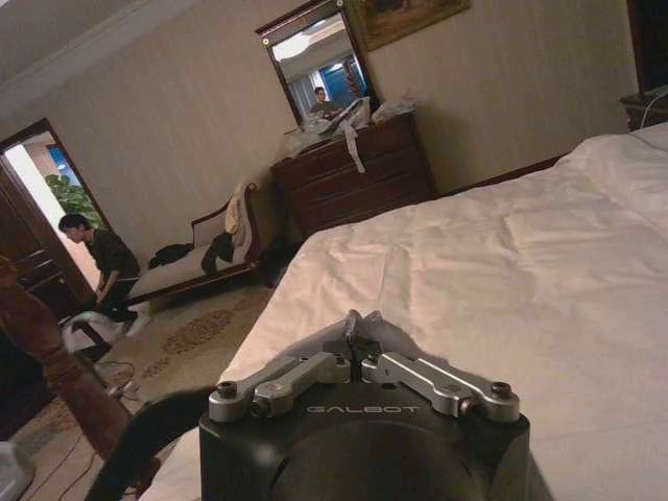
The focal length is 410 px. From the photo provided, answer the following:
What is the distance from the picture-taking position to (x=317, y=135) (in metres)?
3.202

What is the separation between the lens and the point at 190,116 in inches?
148.15

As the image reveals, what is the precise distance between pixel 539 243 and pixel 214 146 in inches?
133.41

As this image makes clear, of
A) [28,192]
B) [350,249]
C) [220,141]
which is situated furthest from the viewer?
[28,192]

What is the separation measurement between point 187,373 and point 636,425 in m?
2.501

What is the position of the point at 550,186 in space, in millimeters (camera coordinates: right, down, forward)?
(751, -229, 1375)

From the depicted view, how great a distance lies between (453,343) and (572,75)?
3.217 m

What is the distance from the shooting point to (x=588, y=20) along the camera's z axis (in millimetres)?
2940

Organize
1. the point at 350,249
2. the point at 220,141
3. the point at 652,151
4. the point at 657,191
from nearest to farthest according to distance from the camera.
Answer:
the point at 657,191
the point at 652,151
the point at 350,249
the point at 220,141

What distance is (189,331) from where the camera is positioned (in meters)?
3.243

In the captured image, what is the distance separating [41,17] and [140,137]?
116.0cm

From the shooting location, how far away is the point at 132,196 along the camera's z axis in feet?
13.897

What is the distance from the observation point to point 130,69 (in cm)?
369.1

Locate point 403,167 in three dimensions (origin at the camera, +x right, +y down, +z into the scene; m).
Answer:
(0.561, -0.652, 3.089)

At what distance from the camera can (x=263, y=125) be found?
367.5cm

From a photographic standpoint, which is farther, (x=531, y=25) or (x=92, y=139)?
(x=92, y=139)

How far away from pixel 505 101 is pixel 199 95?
262.5 cm

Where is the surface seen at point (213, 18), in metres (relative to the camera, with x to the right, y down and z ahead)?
(-0.971, -1.975, 3.392)

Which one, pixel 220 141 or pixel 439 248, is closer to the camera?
pixel 439 248

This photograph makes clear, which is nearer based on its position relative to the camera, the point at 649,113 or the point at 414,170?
the point at 649,113

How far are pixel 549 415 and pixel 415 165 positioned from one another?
2.672 meters

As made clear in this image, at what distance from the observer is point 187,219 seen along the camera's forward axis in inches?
165.96

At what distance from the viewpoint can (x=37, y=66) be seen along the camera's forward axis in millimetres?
3827
